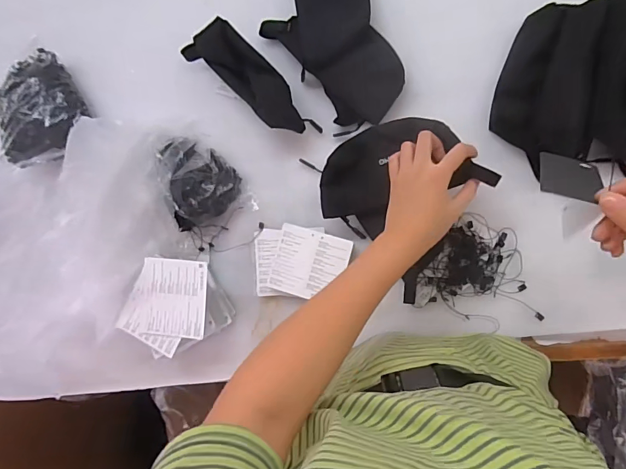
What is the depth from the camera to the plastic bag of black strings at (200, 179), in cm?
57.3
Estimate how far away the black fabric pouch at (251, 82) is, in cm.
56.7
